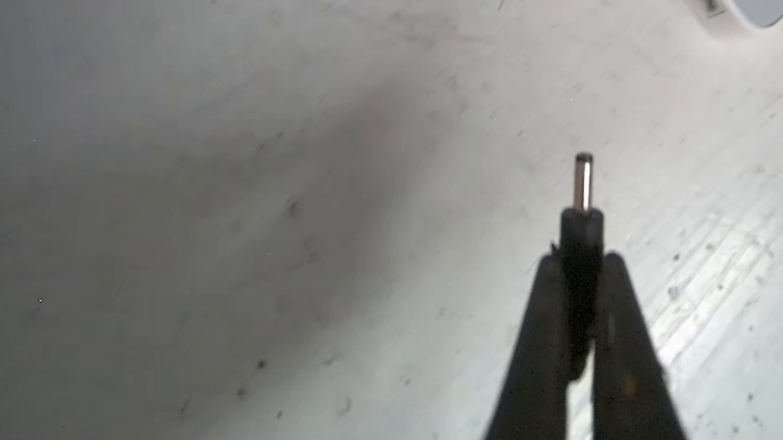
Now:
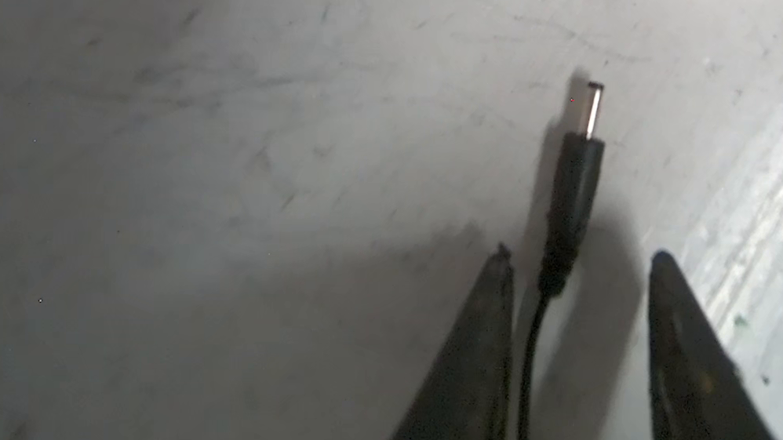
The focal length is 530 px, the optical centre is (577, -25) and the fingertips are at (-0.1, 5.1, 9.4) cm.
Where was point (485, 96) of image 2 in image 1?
[583, 76]
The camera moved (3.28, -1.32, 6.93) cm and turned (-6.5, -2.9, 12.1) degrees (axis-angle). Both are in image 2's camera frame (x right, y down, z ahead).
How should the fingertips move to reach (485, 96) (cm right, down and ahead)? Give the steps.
In image 1: (583, 76)
Lens distortion: small
With the camera's turn undone = (583, 76) rotated by (6.5, 2.9, -12.1) degrees = (624, 9)
Parallax in x = 624 - 485 = 139 px
Pixels from centre = 624 - 577 = 47 px
Depth = (focal length × move right - pixels from centre × move ahead) / parallax = (530 × 3.28 - 47 × 6.93) / 139 = (1738.4 - 325.71) / 139 = 1412.69 / 139 = 10.2 cm
Right of the camera = (x - centre x) × depth / focal length = (485 - 577) × 10.2 / 530 = -1.8 cm
Down from the camera = (y - centre y) × depth / focal length = (96 - (-25)) × 10.2 / 530 = 2.3 cm
Offset = (right, down, depth) - fingertips = (-1.8, 2.3, 10.2) - (-0.1, 5.1, 9.4) = (-1.7, -2.8, 0.8) cm
Between the fingers? no
